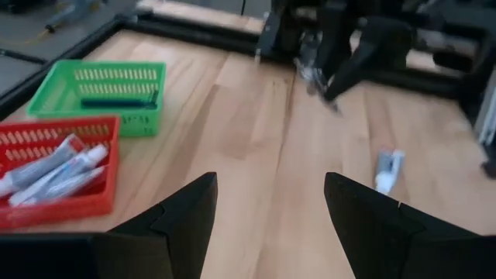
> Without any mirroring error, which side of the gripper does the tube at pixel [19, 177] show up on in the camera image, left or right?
left
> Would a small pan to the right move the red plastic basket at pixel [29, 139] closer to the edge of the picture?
yes
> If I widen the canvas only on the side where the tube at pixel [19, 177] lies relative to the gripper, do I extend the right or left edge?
left
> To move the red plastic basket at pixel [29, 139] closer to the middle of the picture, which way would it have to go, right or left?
right
